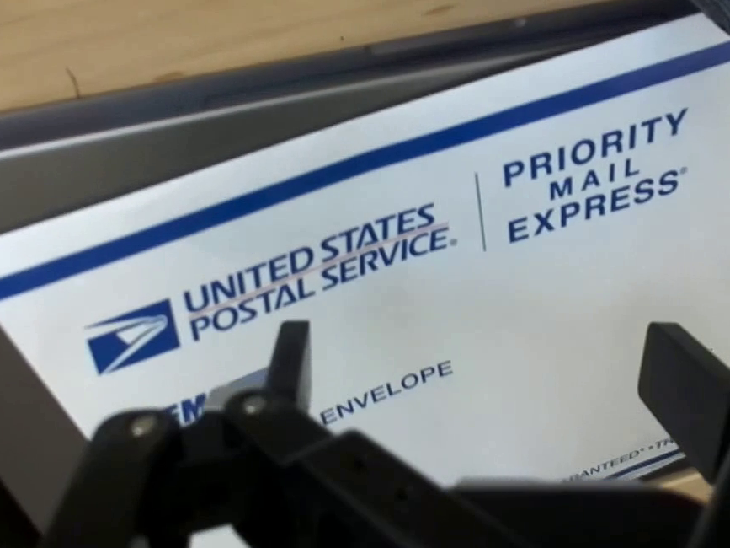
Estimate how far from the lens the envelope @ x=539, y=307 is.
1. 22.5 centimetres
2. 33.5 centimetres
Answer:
1. 22.5 centimetres
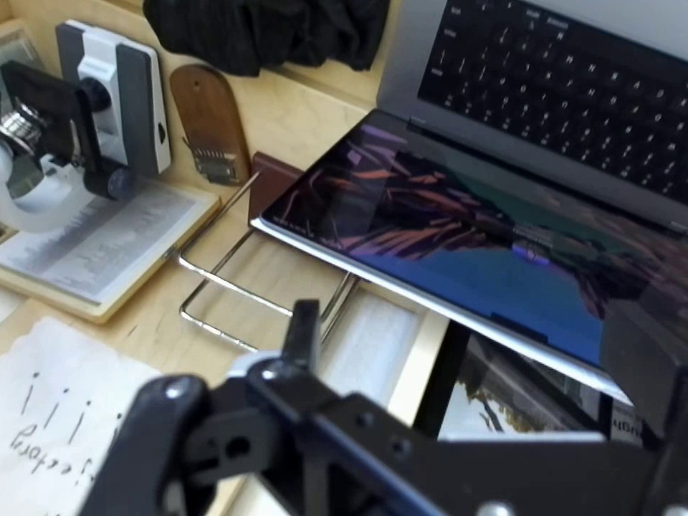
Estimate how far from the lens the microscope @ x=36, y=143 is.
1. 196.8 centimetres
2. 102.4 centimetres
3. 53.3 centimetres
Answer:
3. 53.3 centimetres
